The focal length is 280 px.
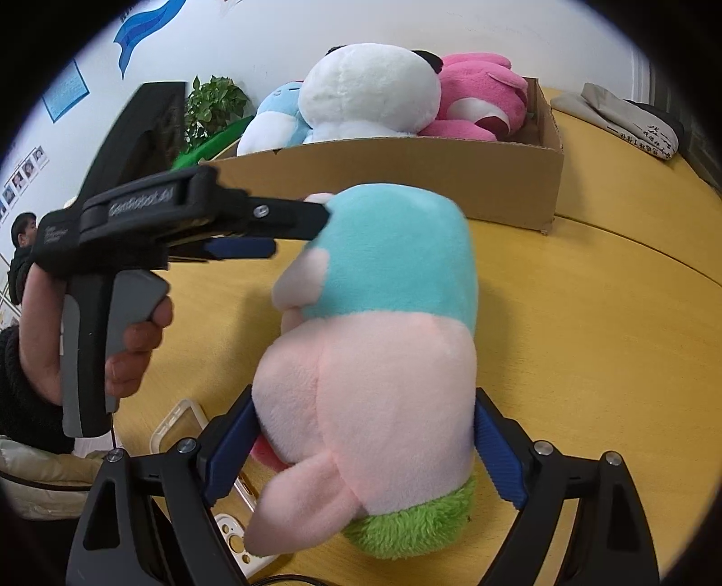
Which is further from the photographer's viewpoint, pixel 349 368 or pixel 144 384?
pixel 144 384

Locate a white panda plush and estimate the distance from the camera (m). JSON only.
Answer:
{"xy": [370, 90], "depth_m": 0.206}

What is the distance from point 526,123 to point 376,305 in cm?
43.4

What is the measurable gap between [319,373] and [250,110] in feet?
4.986

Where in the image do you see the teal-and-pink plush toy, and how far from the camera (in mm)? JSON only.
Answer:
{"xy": [384, 325], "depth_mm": 107}

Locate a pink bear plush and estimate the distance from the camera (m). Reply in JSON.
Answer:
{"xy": [483, 99], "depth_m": 0.241}

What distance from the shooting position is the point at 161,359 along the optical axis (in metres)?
0.243

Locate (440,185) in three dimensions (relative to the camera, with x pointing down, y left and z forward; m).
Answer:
(-0.108, -0.067, 0.216)

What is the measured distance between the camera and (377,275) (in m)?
0.116

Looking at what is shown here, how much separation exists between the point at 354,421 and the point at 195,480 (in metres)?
0.058

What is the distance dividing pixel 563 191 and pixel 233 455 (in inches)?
14.04

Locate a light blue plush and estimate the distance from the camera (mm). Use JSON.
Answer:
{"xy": [275, 126], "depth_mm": 301}

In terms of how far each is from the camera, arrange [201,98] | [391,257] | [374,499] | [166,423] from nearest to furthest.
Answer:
[374,499] < [391,257] < [166,423] < [201,98]

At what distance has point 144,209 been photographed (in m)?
0.075

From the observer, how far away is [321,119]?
0.789 feet

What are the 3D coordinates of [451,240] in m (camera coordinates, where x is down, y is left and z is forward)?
(-0.032, -0.041, 0.122)

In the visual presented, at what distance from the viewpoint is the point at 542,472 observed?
0.189 ft

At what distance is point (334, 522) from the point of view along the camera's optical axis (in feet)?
0.257

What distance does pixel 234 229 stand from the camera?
108 mm

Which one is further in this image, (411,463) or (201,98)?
(201,98)

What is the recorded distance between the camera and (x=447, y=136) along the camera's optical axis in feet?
0.872
